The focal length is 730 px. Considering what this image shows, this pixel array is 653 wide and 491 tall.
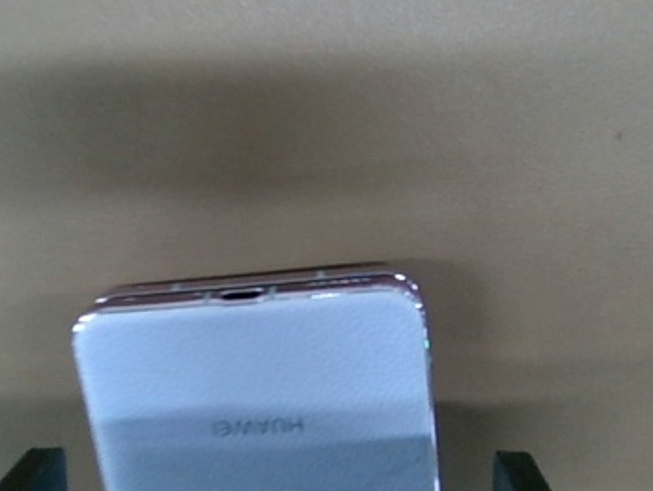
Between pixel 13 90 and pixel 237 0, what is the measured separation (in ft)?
0.166

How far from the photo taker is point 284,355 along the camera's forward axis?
0.495 ft

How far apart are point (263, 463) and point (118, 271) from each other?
0.174 ft

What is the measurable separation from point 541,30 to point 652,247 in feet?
0.179

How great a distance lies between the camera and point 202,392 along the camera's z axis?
0.154m

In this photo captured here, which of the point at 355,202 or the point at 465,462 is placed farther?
the point at 465,462

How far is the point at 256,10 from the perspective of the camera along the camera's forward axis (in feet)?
0.469

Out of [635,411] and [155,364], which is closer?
[155,364]

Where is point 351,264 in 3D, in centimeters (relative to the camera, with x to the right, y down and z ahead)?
(0.6, 0.4, 16.2)

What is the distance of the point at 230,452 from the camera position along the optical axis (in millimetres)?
159

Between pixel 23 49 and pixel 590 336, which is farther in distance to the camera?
pixel 590 336

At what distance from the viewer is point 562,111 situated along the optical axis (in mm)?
150

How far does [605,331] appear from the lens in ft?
0.548

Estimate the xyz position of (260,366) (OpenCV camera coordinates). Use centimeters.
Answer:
(-1.4, 2.5, 15.2)

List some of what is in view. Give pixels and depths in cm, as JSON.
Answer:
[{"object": "pale lavender flip phone", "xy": [265, 447], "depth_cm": 15.8}]

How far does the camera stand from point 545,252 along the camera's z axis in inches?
6.32

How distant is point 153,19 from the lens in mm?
144

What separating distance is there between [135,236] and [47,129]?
0.096ft
